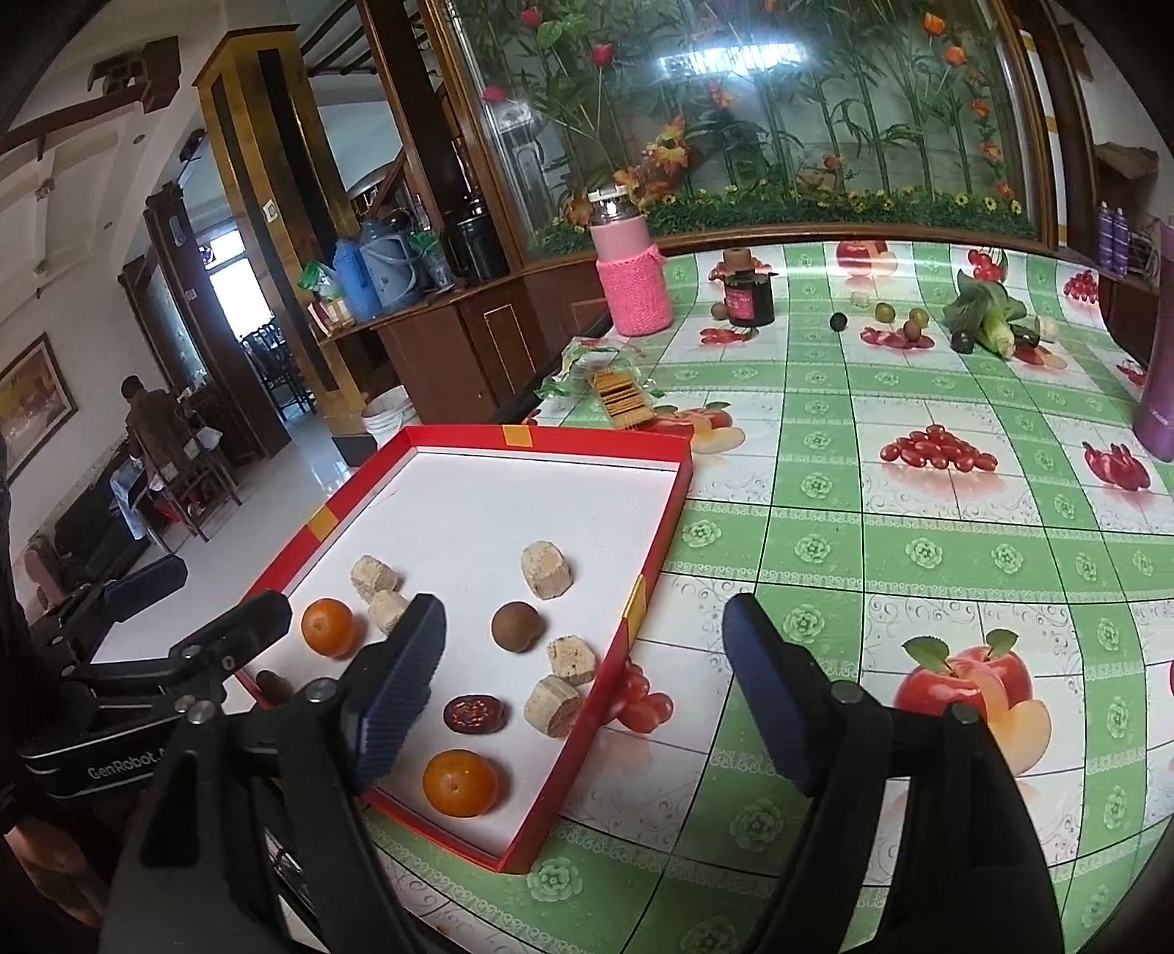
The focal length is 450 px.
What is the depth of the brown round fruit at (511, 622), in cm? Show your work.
Real size ~ 2.3 cm
Endpoints: (498, 609), (532, 643)
Apparent size = sqrt((532 - 498)**2 + (643 - 609)**2) = 48 px
Distance = focal length * real size / apparent size = 450 * 2.3 / 48 = 21.6 cm
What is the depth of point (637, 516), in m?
0.275
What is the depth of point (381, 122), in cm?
314.0
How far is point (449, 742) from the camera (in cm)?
18.1
